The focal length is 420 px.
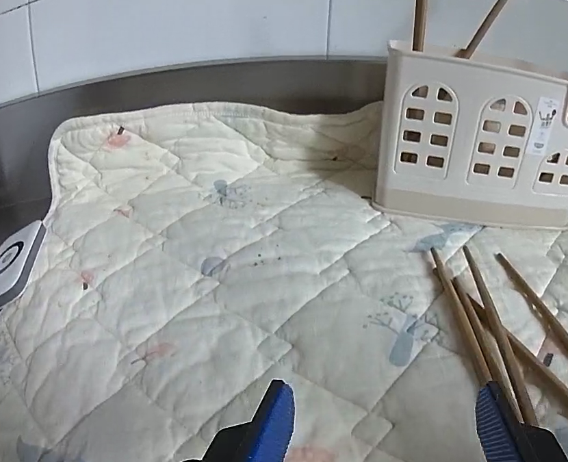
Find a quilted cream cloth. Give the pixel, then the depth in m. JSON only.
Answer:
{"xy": [189, 278], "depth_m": 0.299}

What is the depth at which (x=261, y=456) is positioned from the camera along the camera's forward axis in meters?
0.085

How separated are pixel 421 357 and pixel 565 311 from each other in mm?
123

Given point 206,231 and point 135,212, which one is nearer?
point 206,231

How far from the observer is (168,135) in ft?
1.354

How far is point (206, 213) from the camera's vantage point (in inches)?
14.55

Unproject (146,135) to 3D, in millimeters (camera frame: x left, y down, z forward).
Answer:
(143, -98, 410)

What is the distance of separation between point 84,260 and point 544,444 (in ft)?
1.121

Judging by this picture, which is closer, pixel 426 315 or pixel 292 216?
pixel 426 315

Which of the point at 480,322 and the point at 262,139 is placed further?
the point at 262,139

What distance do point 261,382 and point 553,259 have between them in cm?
25.4

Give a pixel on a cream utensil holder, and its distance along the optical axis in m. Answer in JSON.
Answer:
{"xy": [480, 140], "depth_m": 0.306}

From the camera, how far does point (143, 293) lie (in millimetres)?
289

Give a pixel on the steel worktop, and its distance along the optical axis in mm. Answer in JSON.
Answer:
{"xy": [243, 79], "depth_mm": 398}

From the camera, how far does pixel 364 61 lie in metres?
0.392

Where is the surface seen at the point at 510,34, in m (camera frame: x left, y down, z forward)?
(-0.236, -0.230, 0.387)

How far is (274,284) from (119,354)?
0.377ft

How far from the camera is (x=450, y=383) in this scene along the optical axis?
210 millimetres

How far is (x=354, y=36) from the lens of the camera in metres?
0.399

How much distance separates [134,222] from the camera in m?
0.367
